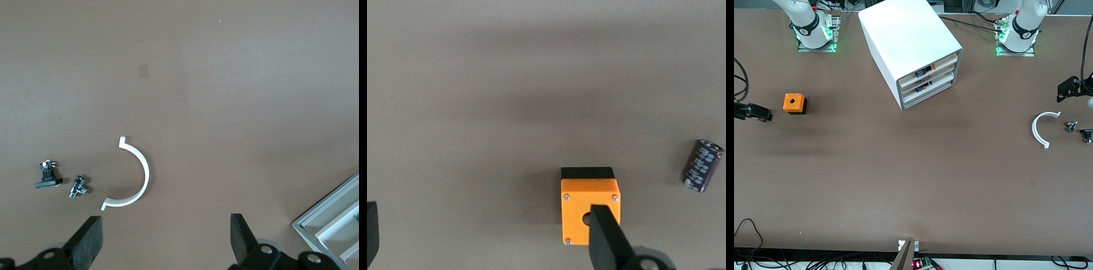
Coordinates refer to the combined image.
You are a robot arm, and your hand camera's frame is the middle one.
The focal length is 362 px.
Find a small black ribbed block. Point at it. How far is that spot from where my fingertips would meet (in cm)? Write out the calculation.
Where the fingertips would meet: pixel (487, 213), depth ~ 16.4 cm
Small black ribbed block: pixel (702, 165), depth ~ 45.4 cm
Ahead = object depth - fingertip depth = 45.4 - 16.4 = 29.0 cm
Right of the fingertips ~ 25.3 cm
Down from the fingertips ~ 4.7 cm
Straight-line distance = sqrt(ahead**2 + right**2 + down**2) = sqrt(29.0**2 + 25.3**2 + 4.7**2) = 38.8 cm
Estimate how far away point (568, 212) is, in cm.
45.3
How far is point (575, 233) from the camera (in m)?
0.459
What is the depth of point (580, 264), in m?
0.547
